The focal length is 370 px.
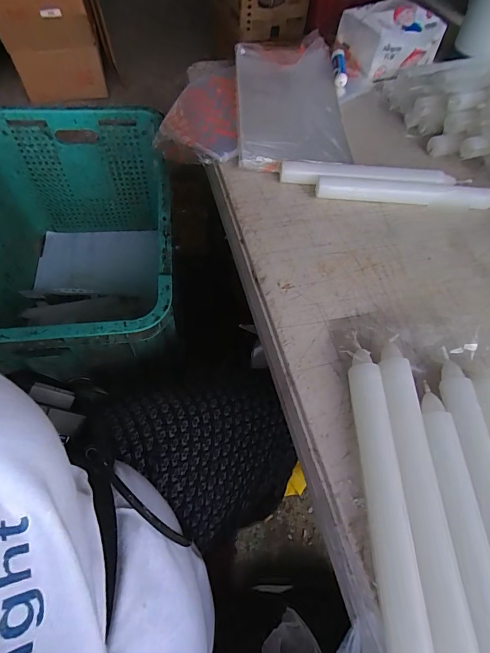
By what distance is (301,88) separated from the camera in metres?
0.480

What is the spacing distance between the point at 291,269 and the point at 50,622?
0.930 ft

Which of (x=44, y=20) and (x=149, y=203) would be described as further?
(x=44, y=20)

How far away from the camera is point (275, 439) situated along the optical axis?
44.9 centimetres

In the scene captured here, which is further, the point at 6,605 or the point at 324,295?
the point at 324,295

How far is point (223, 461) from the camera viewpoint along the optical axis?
395 millimetres

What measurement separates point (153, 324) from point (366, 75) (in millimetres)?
453

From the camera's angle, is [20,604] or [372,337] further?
[372,337]

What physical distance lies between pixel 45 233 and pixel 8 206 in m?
0.197

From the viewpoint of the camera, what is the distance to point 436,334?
0.967ft

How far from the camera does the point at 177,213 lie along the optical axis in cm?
120.7

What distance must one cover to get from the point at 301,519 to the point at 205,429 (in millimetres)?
638

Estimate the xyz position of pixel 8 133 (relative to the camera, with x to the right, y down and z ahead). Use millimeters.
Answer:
(-469, -384, 728)

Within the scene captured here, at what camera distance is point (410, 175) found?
0.395 m

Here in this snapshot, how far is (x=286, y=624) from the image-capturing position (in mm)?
293

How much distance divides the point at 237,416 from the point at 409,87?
46.9 centimetres

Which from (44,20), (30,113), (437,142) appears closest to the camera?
(437,142)

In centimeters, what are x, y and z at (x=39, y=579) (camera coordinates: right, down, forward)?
(-7.8, 9.6, 13.9)

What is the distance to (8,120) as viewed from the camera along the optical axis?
0.709 meters

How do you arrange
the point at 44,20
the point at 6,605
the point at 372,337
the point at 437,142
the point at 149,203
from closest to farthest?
the point at 6,605, the point at 372,337, the point at 437,142, the point at 149,203, the point at 44,20

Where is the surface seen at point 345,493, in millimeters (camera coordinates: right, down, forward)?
(65, 109, 240)

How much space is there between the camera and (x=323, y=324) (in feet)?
1.008

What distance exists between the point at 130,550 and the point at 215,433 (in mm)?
183
